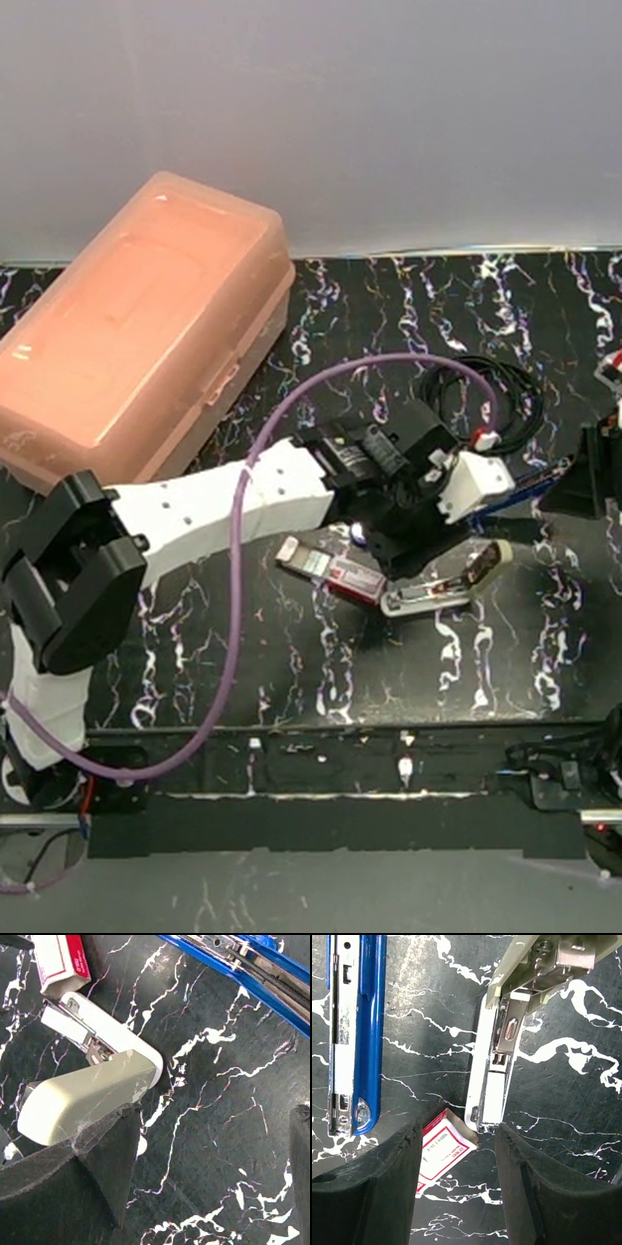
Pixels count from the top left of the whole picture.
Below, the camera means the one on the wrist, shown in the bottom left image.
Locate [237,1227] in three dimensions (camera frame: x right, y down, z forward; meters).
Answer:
(0.053, 0.086, 0.270)

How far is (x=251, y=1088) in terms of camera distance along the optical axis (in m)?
0.257

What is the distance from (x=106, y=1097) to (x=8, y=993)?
21.5 centimetres

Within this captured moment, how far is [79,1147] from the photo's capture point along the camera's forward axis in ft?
0.355

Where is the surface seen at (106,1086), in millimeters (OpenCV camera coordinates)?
(-23, -2, 226)

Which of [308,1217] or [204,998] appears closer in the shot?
[308,1217]

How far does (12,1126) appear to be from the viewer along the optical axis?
15.93 inches

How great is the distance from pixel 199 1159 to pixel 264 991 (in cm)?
12.7

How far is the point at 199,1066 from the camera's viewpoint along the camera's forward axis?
280 mm

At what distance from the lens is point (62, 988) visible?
336mm

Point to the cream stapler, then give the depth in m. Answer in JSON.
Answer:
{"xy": [89, 1082], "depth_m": 0.217}

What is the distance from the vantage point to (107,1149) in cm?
11.7

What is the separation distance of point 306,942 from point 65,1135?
0.164m

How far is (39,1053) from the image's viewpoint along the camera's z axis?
37.7cm

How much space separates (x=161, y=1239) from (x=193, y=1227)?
1.17 inches

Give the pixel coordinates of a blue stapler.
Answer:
[269,969]

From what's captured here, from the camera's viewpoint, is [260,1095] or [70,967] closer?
[260,1095]

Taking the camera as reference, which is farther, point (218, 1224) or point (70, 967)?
point (70, 967)

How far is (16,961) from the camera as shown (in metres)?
0.389
